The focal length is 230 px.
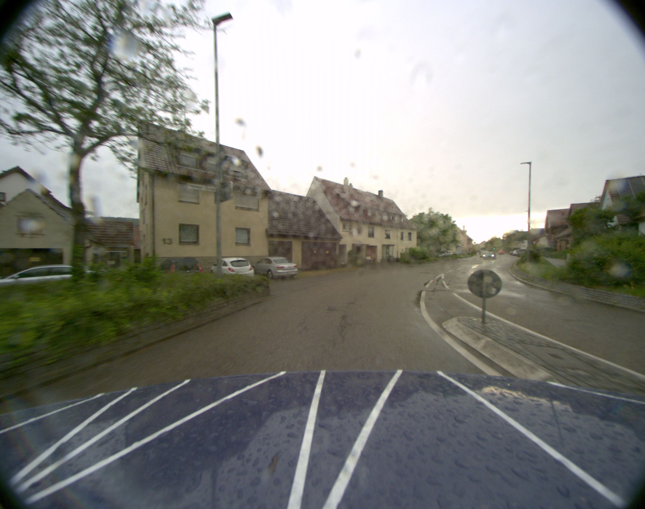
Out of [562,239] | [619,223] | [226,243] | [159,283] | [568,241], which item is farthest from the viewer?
[562,239]

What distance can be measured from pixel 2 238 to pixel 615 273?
2598 centimetres

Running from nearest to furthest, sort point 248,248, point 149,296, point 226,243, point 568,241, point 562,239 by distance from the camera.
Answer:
point 149,296 → point 226,243 → point 248,248 → point 568,241 → point 562,239

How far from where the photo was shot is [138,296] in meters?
4.90

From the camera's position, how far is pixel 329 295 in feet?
30.3

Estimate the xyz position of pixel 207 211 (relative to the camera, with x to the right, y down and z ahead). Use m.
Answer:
(-8.33, -3.27, 16.23)

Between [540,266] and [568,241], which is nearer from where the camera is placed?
[540,266]

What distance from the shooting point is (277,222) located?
2086 centimetres

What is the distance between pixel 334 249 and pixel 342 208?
5613 millimetres

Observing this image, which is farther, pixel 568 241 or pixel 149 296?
pixel 568 241

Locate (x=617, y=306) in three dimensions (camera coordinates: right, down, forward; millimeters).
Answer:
(9737, 1638, 7522)

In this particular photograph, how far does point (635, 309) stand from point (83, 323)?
1393cm

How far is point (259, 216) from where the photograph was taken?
61.8 feet

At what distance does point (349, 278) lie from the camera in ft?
49.1

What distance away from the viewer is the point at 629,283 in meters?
8.32

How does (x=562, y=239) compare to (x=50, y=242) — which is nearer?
(x=50, y=242)

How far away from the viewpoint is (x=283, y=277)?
48.7 feet

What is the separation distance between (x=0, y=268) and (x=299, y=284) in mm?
14171

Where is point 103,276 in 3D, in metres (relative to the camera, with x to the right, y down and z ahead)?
(-6.06, 0.55, 6.23)

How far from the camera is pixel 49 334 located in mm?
3089

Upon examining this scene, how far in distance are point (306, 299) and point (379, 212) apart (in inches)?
1012

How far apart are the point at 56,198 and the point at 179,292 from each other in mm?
33119

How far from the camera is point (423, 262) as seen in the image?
29.5 meters
